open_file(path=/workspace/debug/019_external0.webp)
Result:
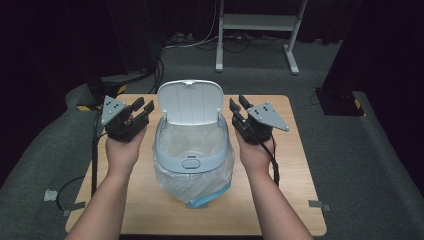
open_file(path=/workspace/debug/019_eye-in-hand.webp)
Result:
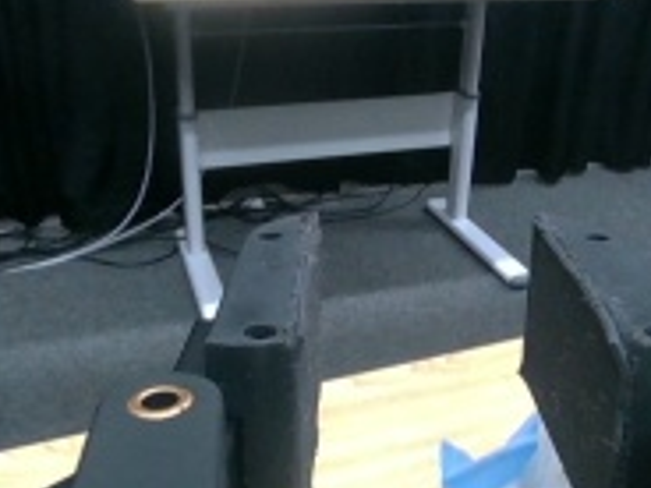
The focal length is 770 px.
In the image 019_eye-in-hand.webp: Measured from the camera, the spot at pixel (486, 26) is 6.9 ft away.
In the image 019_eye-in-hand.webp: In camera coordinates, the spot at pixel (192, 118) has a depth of 5.8 ft.
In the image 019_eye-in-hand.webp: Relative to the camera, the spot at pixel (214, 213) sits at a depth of 7.2 ft.
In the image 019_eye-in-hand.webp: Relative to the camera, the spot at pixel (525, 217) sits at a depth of 7.3 ft.
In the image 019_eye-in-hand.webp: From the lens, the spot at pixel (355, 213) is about 7.2 ft away.
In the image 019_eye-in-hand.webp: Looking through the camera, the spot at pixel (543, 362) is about 0.3 ft away.
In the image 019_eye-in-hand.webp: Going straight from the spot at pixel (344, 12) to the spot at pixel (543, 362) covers 6.1 ft.
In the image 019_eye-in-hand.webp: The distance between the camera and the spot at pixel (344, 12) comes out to 6.2 ft.
